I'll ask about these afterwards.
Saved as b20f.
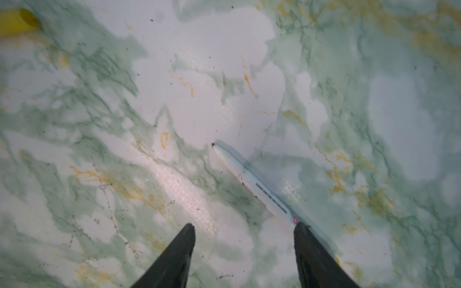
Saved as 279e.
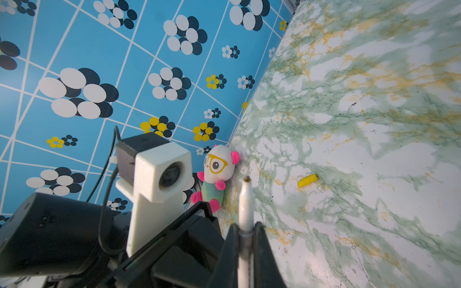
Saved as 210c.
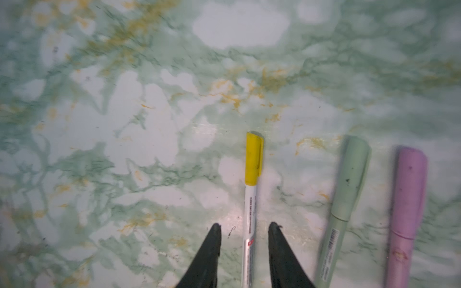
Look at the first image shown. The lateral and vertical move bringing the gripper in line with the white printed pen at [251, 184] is 0.01 meters to the right and 0.01 meters up.
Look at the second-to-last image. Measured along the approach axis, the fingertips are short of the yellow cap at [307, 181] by 0.18 meters.
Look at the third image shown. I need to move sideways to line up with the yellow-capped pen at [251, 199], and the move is 0.01 meters to the right.
